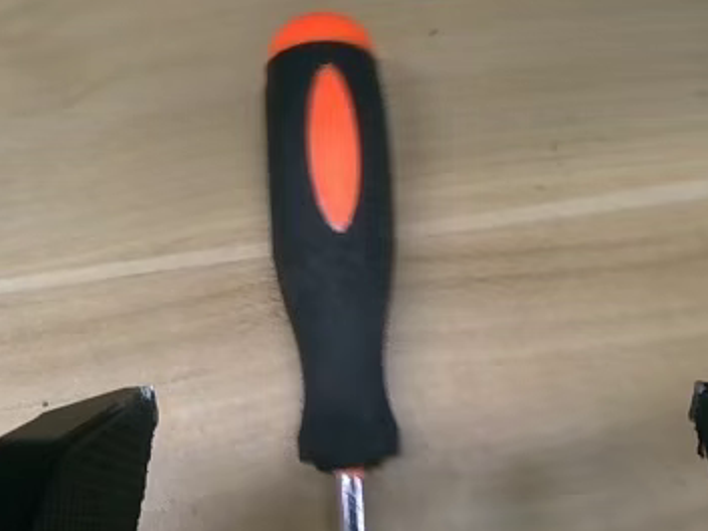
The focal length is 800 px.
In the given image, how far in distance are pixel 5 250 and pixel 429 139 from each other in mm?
101

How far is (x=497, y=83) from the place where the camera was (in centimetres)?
19.6

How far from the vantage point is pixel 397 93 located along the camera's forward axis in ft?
0.641

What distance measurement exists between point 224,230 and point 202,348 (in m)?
0.028

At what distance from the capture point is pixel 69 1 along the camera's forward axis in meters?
0.204

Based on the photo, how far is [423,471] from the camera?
16.4cm

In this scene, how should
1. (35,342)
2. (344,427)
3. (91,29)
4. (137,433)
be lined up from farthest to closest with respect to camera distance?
(91,29) > (35,342) > (344,427) > (137,433)

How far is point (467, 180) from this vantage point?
7.39 inches

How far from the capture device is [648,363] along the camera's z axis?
6.81 inches

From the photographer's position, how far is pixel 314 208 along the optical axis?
0.510 feet

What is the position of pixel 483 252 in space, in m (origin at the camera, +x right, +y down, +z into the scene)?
(0.030, -0.003, 0.181)

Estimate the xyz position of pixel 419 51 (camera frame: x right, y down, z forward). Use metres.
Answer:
(0.016, -0.052, 0.199)

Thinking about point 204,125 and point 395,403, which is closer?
point 395,403

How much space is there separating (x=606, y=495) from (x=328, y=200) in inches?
3.33

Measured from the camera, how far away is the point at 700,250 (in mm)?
182

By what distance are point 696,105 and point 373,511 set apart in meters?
0.124

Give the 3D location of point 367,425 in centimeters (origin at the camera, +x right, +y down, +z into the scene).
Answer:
(0.3, 3.1, 15.0)

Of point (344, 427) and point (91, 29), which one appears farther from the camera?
point (91, 29)

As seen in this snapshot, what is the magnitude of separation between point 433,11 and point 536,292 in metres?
0.077

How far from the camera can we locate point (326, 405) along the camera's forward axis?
15.1cm

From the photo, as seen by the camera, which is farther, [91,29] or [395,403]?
[91,29]

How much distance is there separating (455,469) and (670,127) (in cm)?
9.8

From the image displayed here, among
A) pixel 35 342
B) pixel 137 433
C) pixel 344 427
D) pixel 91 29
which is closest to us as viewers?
pixel 137 433
